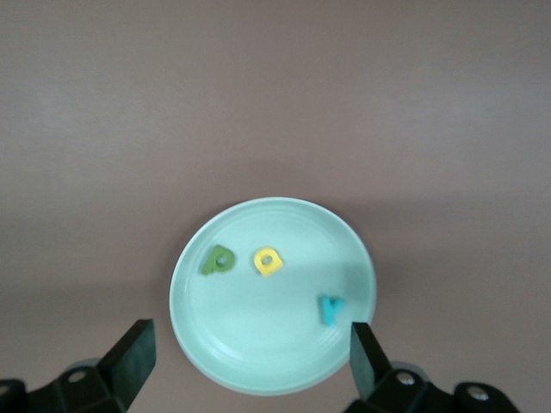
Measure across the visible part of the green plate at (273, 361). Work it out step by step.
Physical span: about 20.2 cm
Edge pixels: (217, 382), (324, 208)
Apparent span = sqrt((324 - 217)^2 + (382 - 208)^2) = 204 px
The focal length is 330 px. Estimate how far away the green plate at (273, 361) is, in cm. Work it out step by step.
Distance = focal length * physical span / apparent span = 330 * 20.2 / 204 = 32.7 cm
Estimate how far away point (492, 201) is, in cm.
36.4
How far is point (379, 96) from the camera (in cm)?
33.3
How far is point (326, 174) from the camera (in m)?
0.338
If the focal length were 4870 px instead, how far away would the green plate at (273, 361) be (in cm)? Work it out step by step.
Distance = focal length * physical span / apparent span = 4870 * 20.2 / 204 = 482.2 cm
